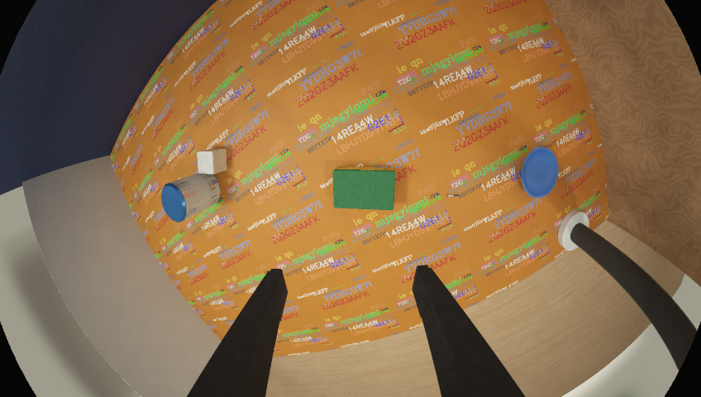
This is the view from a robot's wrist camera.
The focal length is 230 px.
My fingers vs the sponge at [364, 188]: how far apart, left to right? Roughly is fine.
From here, 1 inch right.
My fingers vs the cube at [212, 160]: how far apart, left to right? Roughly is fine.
From here, 10 inches left.
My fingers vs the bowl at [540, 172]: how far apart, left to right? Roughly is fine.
From here, 14 inches right.
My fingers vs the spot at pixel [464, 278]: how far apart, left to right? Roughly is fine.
From here, 9 inches right.
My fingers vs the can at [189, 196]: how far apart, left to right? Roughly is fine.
From here, 11 inches left.
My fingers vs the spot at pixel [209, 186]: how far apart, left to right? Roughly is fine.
From here, 10 inches left.
